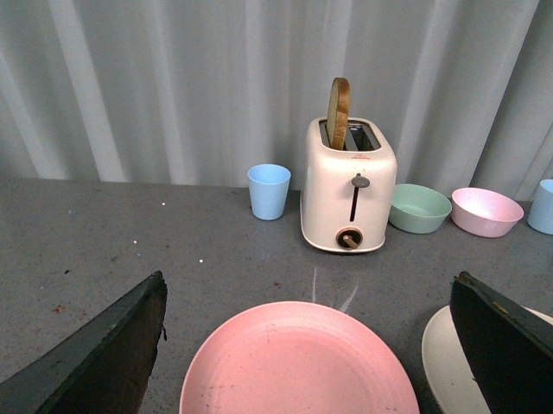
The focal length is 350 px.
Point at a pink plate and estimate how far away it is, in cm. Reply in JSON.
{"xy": [297, 363], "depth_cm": 39.2}
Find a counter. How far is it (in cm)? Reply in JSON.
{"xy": [130, 233], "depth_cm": 59.3}
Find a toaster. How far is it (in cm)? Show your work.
Location: (347, 185)
Opposite edges: (304, 181), (393, 189)
Apparent span = √((393 - 304)² + (189 - 181)²) = 89 px
Physical span ≈ 13.1 cm
Depth = focal length × physical span / apparent span = 350 × 13.1 / 89 = 51.5 cm
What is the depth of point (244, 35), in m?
0.584
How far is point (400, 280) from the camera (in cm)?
51.5
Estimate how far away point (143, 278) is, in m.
0.500
